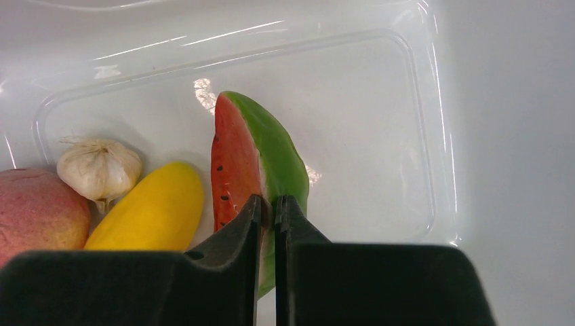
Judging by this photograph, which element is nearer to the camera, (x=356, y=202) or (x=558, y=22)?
(x=558, y=22)

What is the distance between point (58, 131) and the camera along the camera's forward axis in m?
0.220

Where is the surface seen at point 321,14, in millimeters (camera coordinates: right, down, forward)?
(27, -123, 237)

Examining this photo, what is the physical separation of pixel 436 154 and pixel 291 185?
18.0 centimetres

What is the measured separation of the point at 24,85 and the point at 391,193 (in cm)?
30.5

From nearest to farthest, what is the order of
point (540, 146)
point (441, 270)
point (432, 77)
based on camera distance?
point (441, 270), point (540, 146), point (432, 77)

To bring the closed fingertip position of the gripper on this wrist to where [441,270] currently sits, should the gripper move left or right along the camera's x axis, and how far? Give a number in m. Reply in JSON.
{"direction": "right", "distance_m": 0.025}

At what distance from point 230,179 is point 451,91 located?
0.217 meters

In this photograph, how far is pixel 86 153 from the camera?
0.197 m

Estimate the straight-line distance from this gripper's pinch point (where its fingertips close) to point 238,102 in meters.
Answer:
0.053

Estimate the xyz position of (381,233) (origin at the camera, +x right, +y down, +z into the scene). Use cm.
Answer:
(8.7, 6.3, 27.3)

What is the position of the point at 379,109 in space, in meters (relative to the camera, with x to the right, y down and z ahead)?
(0.080, -0.049, 0.256)

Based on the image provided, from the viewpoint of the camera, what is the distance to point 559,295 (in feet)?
0.672

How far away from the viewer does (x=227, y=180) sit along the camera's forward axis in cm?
16.8

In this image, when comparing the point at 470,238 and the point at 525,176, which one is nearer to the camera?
the point at 525,176

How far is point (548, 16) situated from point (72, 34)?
321 mm

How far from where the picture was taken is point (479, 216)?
273mm

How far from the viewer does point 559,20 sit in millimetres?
177

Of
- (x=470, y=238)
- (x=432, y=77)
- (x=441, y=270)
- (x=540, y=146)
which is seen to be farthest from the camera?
(x=470, y=238)

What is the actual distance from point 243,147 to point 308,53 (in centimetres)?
12.7

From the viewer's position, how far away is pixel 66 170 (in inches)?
7.49

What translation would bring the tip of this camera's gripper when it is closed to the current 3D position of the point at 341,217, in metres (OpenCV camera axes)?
(0.056, 0.029, 0.115)

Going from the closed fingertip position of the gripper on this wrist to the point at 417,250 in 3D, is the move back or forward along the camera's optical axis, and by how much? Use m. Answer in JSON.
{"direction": "back", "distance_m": 0.115}

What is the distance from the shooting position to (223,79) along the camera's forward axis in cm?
23.3

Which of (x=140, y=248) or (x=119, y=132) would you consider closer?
(x=140, y=248)

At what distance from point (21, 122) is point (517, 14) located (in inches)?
14.23

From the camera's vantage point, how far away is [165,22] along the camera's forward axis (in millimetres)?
216
